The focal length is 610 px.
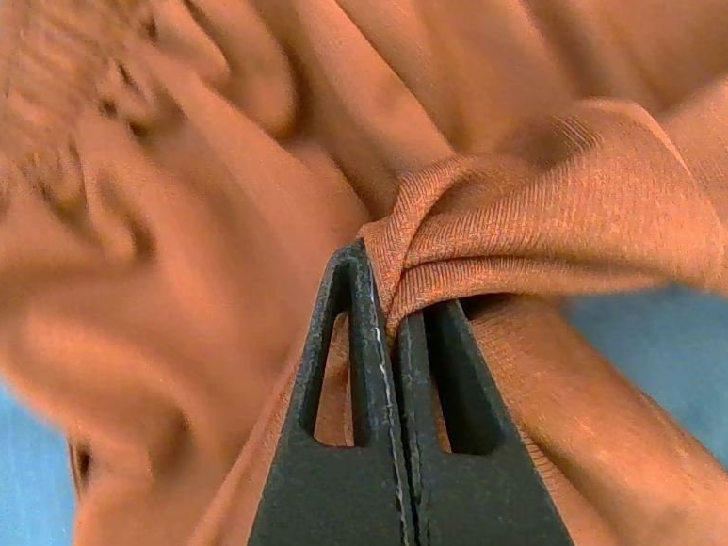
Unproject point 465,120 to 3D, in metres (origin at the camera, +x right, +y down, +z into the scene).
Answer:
(0.029, -0.044, 0.180)

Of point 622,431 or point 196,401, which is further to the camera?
point 196,401

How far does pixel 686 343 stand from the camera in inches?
8.17

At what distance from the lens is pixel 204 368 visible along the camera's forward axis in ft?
0.58

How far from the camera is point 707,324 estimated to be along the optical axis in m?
0.21

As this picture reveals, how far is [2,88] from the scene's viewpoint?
0.586 feet

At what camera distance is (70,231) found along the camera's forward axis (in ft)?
0.57

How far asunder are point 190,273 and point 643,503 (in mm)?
128

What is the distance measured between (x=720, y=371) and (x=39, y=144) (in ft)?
0.74

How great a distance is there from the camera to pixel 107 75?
0.18 meters

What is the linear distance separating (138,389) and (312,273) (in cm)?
6.3

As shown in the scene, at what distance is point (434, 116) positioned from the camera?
0.572ft

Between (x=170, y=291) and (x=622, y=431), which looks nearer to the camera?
(x=622, y=431)

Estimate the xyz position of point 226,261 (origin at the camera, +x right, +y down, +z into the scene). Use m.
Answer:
(-0.041, -0.003, 0.178)

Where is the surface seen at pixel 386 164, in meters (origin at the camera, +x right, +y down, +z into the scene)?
(0.006, -0.030, 0.172)

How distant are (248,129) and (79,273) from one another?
65 millimetres

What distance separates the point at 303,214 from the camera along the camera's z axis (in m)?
0.17

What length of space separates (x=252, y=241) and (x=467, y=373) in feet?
0.32

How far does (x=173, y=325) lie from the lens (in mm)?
176

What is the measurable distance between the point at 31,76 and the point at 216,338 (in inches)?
3.77

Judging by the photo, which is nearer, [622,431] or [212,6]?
[622,431]
